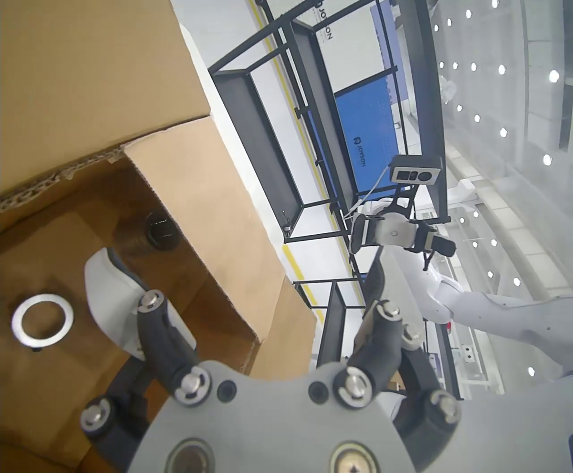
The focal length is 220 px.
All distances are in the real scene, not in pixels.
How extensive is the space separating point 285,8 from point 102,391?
10.184 feet

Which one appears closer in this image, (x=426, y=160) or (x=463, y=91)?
(x=426, y=160)

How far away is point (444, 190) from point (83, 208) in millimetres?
945

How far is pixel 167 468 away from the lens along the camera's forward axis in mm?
41

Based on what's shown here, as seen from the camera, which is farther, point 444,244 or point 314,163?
point 314,163

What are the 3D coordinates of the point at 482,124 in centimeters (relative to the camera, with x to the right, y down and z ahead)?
(454.4, -251.9, 429.2)

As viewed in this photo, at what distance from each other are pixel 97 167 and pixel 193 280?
231mm

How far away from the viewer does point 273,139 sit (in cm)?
116.8

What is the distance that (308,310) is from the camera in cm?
37.4

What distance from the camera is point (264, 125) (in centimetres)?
111.1

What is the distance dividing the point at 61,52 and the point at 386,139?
2.950m

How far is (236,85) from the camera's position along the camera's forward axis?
92.9cm

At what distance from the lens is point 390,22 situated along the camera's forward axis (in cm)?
183.9

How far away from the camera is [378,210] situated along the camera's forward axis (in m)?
0.404

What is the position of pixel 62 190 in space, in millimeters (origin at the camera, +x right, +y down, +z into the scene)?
(-187, -44, 179)

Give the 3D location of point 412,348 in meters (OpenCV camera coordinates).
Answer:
(0.050, 0.039, 0.074)

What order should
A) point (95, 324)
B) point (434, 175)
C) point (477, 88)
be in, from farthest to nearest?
1. point (477, 88)
2. point (434, 175)
3. point (95, 324)

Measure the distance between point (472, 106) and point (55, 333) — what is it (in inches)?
262.22

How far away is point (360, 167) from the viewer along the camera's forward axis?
2.732 metres

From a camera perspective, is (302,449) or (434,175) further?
(434,175)

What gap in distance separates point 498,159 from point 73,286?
7066mm

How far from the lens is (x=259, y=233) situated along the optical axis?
288 millimetres

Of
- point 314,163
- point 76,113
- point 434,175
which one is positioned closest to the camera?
point 76,113
